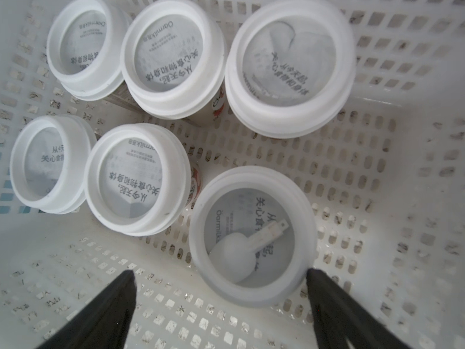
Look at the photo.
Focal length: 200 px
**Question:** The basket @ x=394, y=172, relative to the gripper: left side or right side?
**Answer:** Right.

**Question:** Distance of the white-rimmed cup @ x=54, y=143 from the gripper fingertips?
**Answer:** About 0.148m.

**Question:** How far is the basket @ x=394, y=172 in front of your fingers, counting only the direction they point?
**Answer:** About 0.078m.

